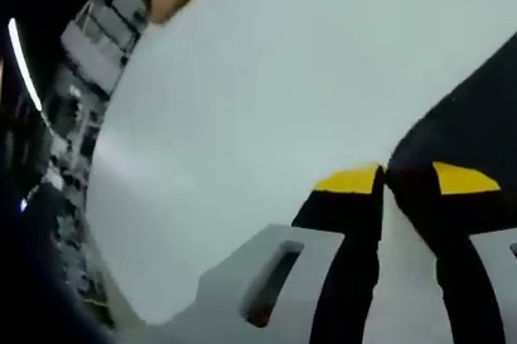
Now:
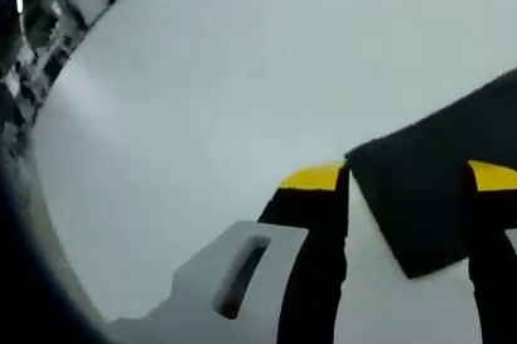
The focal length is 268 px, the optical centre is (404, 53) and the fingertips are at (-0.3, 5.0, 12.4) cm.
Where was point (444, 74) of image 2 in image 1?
[460, 42]
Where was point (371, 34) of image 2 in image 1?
[372, 20]
